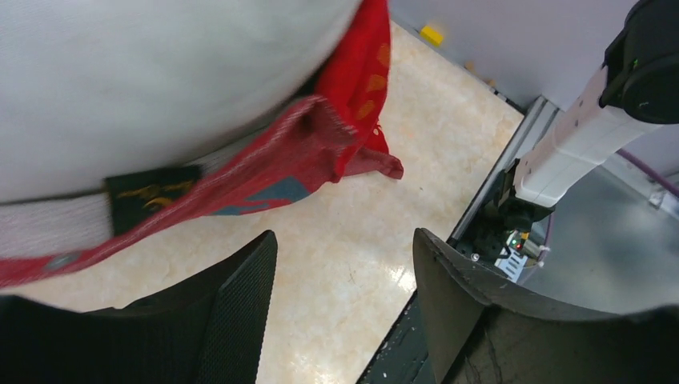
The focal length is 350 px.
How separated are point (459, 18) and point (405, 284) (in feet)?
1.796

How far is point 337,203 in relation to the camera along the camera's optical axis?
57.2cm

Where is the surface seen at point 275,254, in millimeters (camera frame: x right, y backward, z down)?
(-30, -146, 27)

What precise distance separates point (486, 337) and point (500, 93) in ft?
2.518

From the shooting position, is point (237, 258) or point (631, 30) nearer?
point (237, 258)

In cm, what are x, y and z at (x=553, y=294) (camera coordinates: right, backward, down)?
(35.4, -58.2, 17.4)

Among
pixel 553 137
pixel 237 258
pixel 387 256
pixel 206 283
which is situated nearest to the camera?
pixel 206 283

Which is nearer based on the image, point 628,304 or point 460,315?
point 460,315

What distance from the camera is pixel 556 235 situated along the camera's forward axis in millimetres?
623

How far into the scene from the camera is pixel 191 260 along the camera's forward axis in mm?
503

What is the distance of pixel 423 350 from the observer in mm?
511

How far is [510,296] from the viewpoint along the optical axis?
0.078 metres

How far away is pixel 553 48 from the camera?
2.102 ft

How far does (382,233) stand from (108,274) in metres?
0.404

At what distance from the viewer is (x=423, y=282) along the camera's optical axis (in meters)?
0.131

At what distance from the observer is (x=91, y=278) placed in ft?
1.548

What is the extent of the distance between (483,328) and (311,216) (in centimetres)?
49.1
